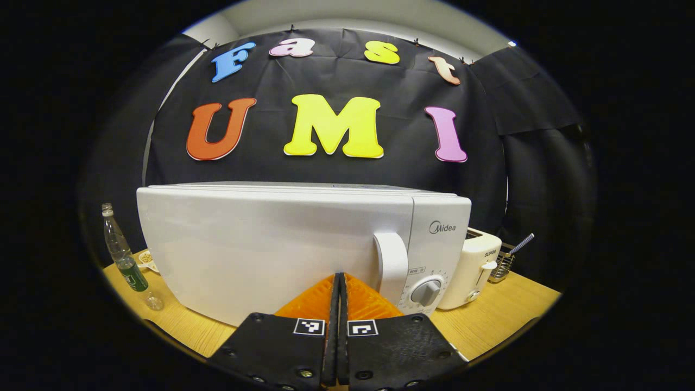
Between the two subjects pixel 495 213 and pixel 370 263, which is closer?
pixel 370 263

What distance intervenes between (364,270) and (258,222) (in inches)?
3.88

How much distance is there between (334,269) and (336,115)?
0.60 metres

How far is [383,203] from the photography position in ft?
0.43

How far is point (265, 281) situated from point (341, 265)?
7.2 centimetres

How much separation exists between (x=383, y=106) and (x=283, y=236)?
67.4 cm

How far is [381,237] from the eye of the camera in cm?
13.2

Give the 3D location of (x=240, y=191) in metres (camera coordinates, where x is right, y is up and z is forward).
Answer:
(-0.086, 0.006, 0.122)

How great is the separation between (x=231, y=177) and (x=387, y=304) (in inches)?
24.16

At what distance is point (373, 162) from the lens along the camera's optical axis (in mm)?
592

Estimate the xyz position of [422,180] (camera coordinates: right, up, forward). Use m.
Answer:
(0.277, 0.074, 0.587)

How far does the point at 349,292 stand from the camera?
0.11 m

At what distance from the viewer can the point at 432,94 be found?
590 millimetres

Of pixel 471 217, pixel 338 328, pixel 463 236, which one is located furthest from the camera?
pixel 471 217

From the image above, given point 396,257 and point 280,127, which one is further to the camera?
point 280,127

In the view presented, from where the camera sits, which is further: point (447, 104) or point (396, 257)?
point (447, 104)

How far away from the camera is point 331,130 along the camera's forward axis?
22.52 inches

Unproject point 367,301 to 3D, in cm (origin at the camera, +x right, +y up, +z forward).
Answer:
(1.4, -7.7, 9.5)

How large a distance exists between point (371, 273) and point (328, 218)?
2.70 inches

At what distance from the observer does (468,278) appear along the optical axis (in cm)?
20.0

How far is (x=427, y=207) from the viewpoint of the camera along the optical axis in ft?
0.45

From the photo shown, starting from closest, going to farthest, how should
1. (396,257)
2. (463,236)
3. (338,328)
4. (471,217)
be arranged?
1. (338,328)
2. (396,257)
3. (463,236)
4. (471,217)

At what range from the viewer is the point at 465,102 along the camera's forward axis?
57.8cm
